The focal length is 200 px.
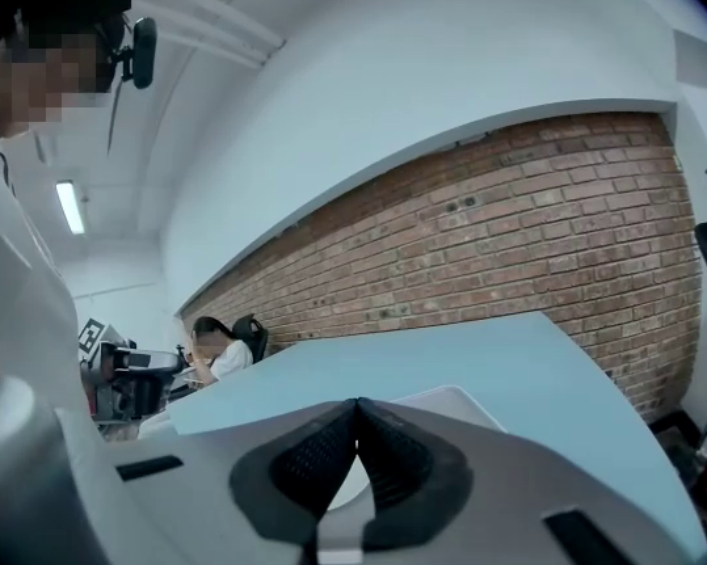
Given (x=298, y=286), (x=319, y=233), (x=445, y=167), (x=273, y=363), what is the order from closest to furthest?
(x=445, y=167)
(x=273, y=363)
(x=319, y=233)
(x=298, y=286)

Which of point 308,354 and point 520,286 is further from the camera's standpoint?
point 308,354

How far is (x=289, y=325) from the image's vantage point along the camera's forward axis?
1265 mm

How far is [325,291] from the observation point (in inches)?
41.97

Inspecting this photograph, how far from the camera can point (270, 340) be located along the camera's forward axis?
1404mm

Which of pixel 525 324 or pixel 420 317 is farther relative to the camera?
pixel 420 317

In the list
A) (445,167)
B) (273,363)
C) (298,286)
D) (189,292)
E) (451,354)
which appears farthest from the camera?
(189,292)

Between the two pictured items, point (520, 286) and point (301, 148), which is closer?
point (520, 286)

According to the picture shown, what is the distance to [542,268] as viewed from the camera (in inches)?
21.29

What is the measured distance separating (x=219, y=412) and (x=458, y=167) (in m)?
1.164

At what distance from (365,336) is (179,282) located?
286.3 centimetres

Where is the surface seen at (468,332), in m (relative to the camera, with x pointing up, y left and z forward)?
(-0.161, -0.387, 0.587)

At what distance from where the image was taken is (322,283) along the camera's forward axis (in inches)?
42.20

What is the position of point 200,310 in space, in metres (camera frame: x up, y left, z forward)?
(-0.325, 2.067, 2.278)

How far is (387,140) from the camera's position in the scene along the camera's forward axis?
0.660 metres

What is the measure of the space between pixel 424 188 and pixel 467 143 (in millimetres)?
250

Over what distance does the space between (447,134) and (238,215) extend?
127.8 centimetres

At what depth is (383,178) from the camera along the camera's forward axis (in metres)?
0.826

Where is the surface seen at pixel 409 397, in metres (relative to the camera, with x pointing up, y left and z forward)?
(-0.204, -0.100, 0.307)

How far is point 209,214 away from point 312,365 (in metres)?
1.610

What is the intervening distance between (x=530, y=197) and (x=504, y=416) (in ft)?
2.391

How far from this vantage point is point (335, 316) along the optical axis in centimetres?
104.9

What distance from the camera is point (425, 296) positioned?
2.580ft
